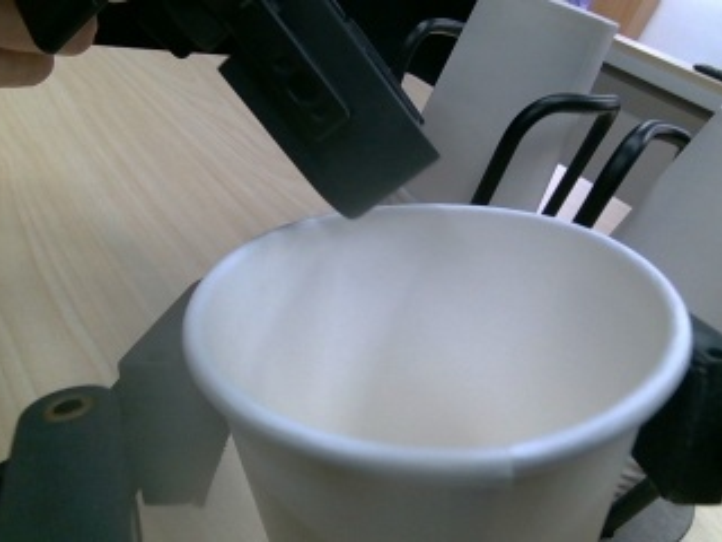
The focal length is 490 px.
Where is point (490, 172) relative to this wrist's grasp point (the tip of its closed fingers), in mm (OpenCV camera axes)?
(36, -42, 63)

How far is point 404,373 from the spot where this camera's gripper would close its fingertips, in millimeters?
20

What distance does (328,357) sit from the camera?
0.093 metres

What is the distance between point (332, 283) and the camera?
0.093 meters

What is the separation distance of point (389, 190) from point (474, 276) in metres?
0.024

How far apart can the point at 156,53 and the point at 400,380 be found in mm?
451

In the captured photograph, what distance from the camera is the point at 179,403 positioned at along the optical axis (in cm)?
6.8

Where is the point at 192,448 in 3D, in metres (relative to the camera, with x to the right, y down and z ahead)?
(-0.024, 0.025, 0.070)

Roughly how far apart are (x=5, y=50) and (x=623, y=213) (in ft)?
1.656

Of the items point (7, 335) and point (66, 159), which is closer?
point (7, 335)

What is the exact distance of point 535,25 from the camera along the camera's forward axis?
0.565 feet

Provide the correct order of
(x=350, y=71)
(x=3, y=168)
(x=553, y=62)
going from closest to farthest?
1. (x=350, y=71)
2. (x=553, y=62)
3. (x=3, y=168)

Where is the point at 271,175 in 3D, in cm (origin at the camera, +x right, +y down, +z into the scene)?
(-5.9, -6.4, 32.9)

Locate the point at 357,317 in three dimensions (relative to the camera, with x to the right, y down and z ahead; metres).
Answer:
(-0.001, 0.009, 0.096)

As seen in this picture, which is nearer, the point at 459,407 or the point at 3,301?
the point at 459,407

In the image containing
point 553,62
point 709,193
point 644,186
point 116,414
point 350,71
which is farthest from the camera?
point 644,186

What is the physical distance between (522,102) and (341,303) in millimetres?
130

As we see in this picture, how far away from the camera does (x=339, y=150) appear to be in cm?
9.4

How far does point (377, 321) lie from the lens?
0.097 metres

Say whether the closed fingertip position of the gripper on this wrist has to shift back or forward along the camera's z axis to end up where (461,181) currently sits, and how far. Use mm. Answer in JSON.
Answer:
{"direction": "forward", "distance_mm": 89}

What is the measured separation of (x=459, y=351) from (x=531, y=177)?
12.6 cm

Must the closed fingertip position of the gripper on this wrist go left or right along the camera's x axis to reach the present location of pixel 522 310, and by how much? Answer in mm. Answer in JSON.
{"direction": "right", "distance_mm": 19}

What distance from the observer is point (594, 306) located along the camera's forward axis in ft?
0.265

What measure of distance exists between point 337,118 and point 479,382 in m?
0.057

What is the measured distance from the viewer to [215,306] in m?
0.075

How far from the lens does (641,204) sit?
159mm

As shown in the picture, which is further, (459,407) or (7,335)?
(7,335)
